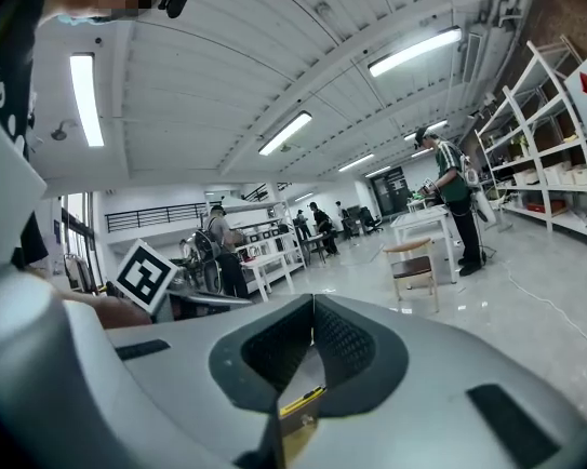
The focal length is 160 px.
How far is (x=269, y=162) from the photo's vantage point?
4020 millimetres

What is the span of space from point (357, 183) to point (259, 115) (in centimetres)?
328.0

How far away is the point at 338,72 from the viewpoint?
1586 millimetres

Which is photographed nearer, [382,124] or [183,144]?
[183,144]

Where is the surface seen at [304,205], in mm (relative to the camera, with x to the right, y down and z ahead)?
(327, -880, 4962)

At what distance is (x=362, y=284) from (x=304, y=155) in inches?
137.34

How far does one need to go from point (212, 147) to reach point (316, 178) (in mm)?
3130

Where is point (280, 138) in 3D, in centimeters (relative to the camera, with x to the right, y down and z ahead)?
(-24.0, -156.5, 243.0)

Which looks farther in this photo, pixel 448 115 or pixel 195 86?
pixel 448 115

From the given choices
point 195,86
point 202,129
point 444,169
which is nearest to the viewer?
point 444,169

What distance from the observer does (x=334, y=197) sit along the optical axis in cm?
488.4

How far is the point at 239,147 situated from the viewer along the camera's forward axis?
2.78m

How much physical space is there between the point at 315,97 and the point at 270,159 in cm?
202.9

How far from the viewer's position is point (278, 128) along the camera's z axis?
8.776 feet

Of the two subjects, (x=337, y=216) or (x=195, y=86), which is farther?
(x=337, y=216)

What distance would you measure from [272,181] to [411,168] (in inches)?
163.51

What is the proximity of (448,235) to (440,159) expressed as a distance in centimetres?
81.1

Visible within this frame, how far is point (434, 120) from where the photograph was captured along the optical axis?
291.5 centimetres

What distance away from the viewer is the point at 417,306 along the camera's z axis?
1280 mm

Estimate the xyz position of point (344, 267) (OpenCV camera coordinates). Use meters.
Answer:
(1.060, 0.710, 3.334)

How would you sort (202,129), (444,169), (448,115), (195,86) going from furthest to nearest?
(448,115) → (202,129) → (195,86) → (444,169)

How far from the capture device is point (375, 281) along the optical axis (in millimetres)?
2192

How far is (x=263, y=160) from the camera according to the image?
3.81 metres
